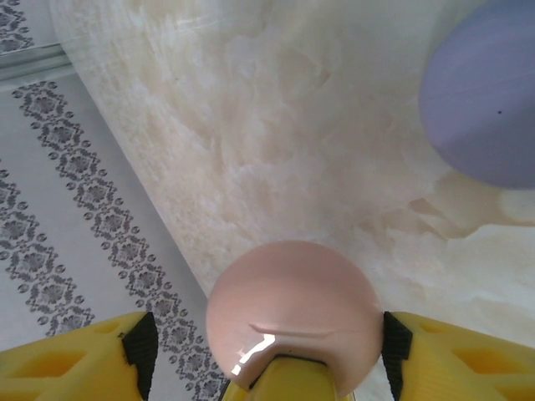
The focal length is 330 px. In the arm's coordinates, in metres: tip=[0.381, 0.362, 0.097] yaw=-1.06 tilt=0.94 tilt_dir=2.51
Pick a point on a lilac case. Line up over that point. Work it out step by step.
Lilac case: at (486, 100)
Spot straight below the gripper: (269, 328)
Offset right in the image: about 0.007 m
Offset up in the image: about 0.051 m
Image right, in the arm's axes = (cos(yaw), sin(yaw)) = (cos(-1.06), sin(-1.06)) = (0.489, -0.872)
Image up, in the arm's axes = (-sin(yaw), cos(yaw)) = (0.872, 0.489)
Move = offset right * image right + offset up * image up = 0.007 * (0.489, -0.872) + 0.051 * (0.872, 0.489) = (0.048, 0.019) m
New position = tip + move = (0.381, 0.362) + (0.048, 0.019) = (0.429, 0.381) m
Distance to move = sqrt(0.048^2 + 0.019^2) = 0.052 m
Lined up to begin with (within 0.02 m)? 0.052 >= 0.02, so no
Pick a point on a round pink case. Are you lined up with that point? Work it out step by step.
Round pink case: at (292, 292)
Spot straight below the gripper: (269, 328)
Offset right in the image: about 0.002 m
Offset up in the image: about 0.016 m
Image right, in the arm's axes = (cos(yaw), sin(yaw)) = (cos(-1.06), sin(-1.06)) = (0.489, -0.872)
Image up, in the arm's axes = (-sin(yaw), cos(yaw)) = (0.872, 0.489)
Move = offset right * image right + offset up * image up = 0.002 * (0.489, -0.872) + 0.016 * (0.872, 0.489) = (0.015, 0.006) m
New position = tip + move = (0.381, 0.362) + (0.015, 0.006) = (0.396, 0.368) m
Distance to move = sqrt(0.015^2 + 0.006^2) = 0.016 m
Lined up (within 0.02 m)? 0.016 < 0.02, so yes
